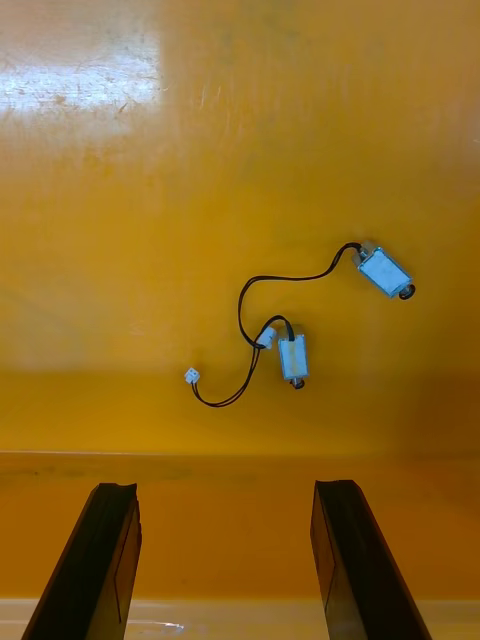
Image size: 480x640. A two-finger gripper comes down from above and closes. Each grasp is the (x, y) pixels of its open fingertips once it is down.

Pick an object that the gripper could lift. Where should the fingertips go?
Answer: [[349, 300], [418, 240]]

